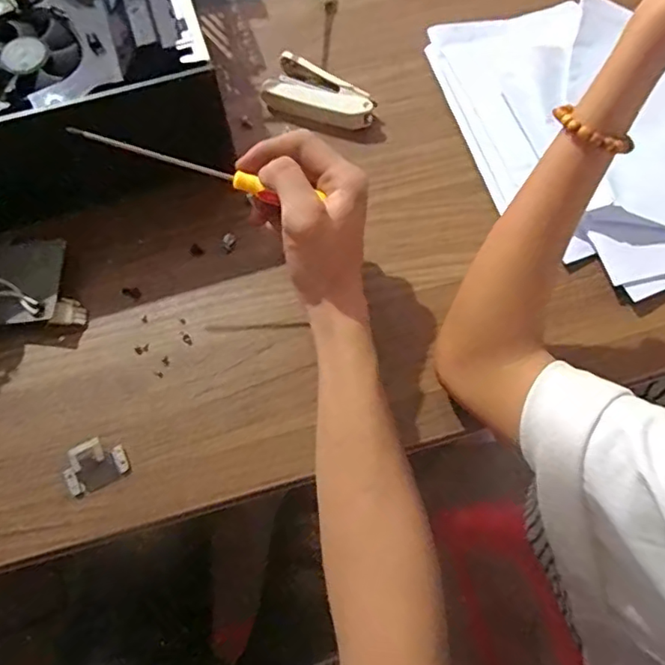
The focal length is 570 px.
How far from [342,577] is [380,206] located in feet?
0.882

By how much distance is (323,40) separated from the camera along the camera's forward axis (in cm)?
50.2

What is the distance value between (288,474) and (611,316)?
0.253m

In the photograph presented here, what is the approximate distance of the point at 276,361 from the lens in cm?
40.6

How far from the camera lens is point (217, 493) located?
37.4 cm

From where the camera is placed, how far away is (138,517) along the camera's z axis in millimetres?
371

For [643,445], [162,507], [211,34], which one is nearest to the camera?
[643,445]

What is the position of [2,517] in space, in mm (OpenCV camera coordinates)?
(-217, 122, 375)

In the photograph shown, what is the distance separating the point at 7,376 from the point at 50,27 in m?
0.259

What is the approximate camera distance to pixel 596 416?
0.293 metres

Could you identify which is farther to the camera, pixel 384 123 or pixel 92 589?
pixel 92 589

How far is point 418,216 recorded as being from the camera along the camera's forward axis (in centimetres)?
44.7

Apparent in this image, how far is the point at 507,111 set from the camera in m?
0.464

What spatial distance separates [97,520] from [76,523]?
14 mm

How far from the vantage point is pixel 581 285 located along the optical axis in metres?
0.413

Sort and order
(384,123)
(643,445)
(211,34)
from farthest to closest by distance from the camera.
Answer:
(211,34)
(384,123)
(643,445)

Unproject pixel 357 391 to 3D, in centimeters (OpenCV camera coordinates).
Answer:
(1.5, 3.5, 33.8)

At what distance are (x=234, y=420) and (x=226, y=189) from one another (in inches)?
6.96

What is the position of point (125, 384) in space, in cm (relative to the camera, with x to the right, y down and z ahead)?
(-14.6, 3.7, 40.1)

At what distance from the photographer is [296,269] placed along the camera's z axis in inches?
13.59

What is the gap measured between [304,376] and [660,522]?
0.226 metres

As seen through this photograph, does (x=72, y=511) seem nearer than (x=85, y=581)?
Yes

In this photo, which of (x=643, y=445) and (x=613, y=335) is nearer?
(x=643, y=445)
